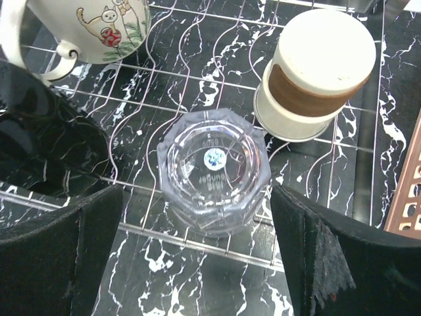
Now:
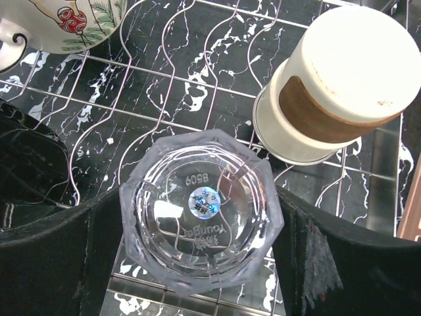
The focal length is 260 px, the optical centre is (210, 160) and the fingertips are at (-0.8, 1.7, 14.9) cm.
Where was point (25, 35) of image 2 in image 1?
[77, 50]
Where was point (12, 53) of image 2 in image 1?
[68, 64]
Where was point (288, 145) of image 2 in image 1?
[282, 124]
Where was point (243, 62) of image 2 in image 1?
[248, 63]
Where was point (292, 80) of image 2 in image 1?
[274, 68]
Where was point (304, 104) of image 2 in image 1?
[284, 84]
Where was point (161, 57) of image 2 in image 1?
[179, 63]
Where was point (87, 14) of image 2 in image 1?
[121, 32]
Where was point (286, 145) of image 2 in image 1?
[281, 124]
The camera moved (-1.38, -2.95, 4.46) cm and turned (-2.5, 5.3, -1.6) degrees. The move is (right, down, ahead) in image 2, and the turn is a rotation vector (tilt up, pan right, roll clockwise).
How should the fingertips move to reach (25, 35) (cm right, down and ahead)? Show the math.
Same point in image 1: (77, 50)
Lens distortion: small
Without the rotation = (77, 50) rotated by (2.5, -5.3, 1.6) degrees = (45, 26)
Parallax in x = 45 - 25 = 20 px
Pixels from centre = 45 - 210 = -165 px
Depth = (focal length * move right - pixels from centre * move ahead) / parallax = (260 * (-1.38) - (-165) * 4.46) / 20 = (-358.8 - (-735.9)) / 20 = 377.1 / 20 = 18.9 cm
Right of the camera ≈ -13.7 cm
Down from the camera ≈ -9.2 cm
From the fingertips = (right, down, depth) - fingertips = (-13.7, -9.2, 18.9) - (-0.8, 1.7, 14.9) = (-12.9, -10.9, 4.0) cm
Would the fingertips close on that exact spot? no
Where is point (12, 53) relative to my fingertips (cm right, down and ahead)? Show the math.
Same point in image 1: (68, 64)
Lens distortion: small
Without the rotation = (68, 64) rotated by (2.5, -5.3, 1.6) degrees = (35, 40)
Parallax in x = 35 - 12 = 23 px
Pixels from centre = 35 - 210 = -175 px
Depth = (focal length * move right - pixels from centre * move ahead) / parallax = (260 * (-1.38) - (-175) * 4.46) / 23 = (-358.8 - (-780.5)) / 23 = 421.7 / 23 = 18.3 cm
Right of the camera ≈ -14.2 cm
Down from the camera ≈ -7.6 cm
From the fingertips = (right, down, depth) - fingertips = (-14.2, -7.6, 18.3) - (-0.8, 1.7, 14.9) = (-13.4, -9.3, 3.4) cm
Would the fingertips close on that exact spot? no
